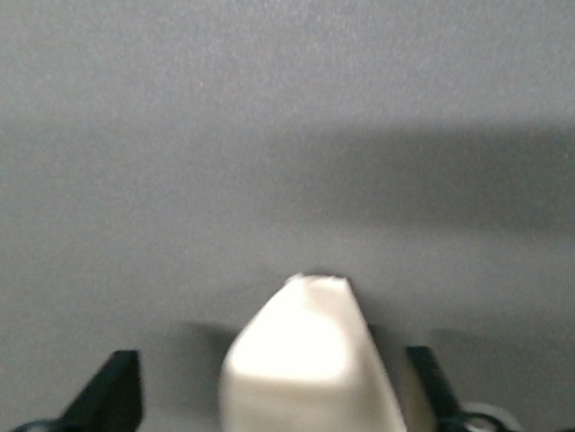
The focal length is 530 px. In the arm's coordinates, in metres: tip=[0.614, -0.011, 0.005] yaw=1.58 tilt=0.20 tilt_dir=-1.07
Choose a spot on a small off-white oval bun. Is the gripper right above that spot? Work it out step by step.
Small off-white oval bun: pixel (313, 424)
Going straight down, the gripper lands at: (274, 388)
Offset right in the image ≈ 0.017 m
Offset up in the image ≈ 0.007 m (measured parallel to the ground, though from here the point appears below the landing spot)
Image right, in the arm's axes = (cos(yaw), sin(yaw)) = (cos(1.58), sin(1.58)) = (-0.009, 1.000)
Image up, in the arm's axes = (-sin(yaw), cos(yaw)) = (-1.000, -0.009)
Move = offset right × image right + offset up × image up = 0.017 × (-0.009, 1.000) + 0.007 × (-1.000, -0.009) = (-0.007, 0.017) m
New position = tip + move = (0.614, -0.011) + (-0.007, 0.017) = (0.607, 0.006) m
Length of the move = √((-0.007)² + 0.017²) = 0.018 m
Lined up (within 0.02 m)? 0.018 < 0.02, so yes
